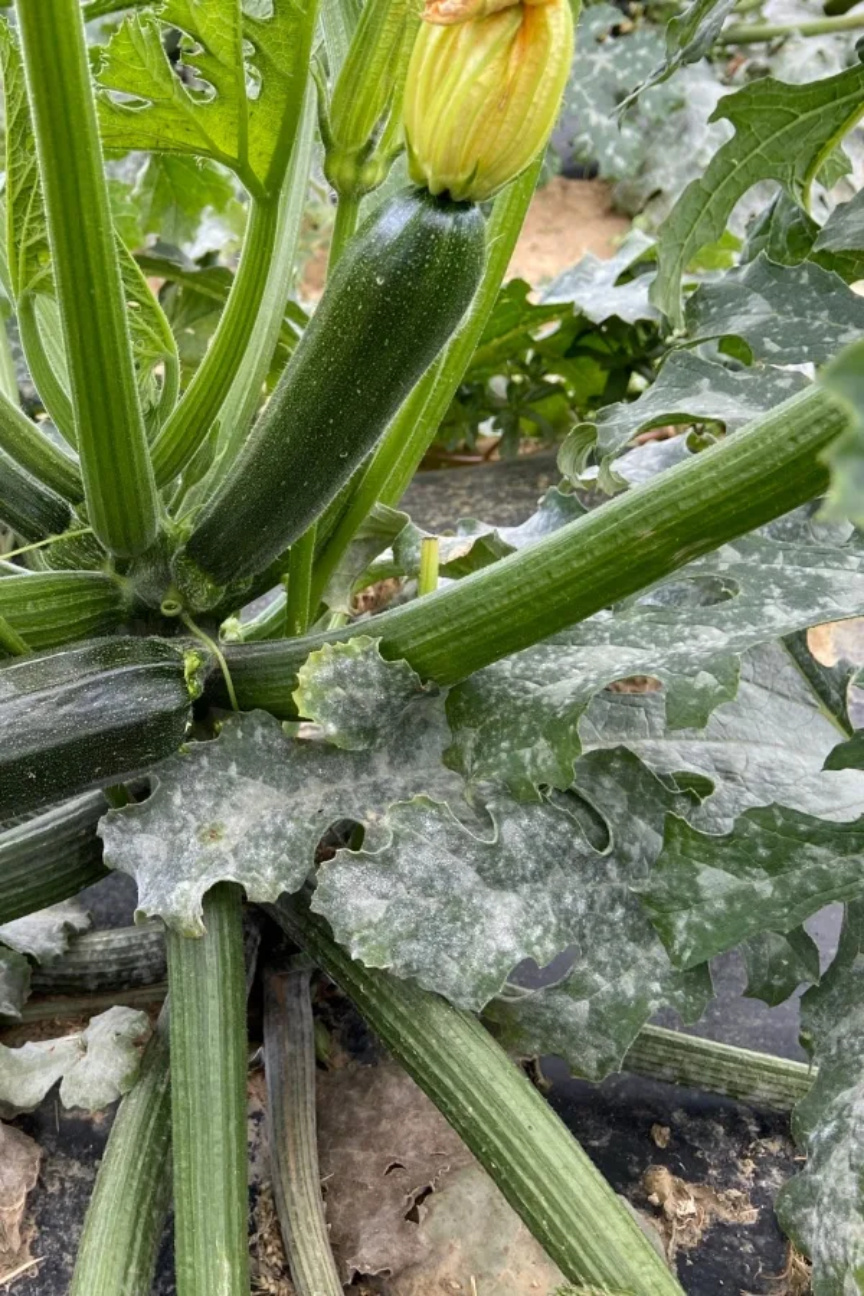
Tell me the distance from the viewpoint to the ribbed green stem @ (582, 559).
It's about 22 inches away.
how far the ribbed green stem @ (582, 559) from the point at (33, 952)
Straight line: 12 inches.
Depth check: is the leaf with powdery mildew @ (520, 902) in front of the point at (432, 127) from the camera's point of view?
Nope.
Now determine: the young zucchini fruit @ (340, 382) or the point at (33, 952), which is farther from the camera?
It would be the point at (33, 952).
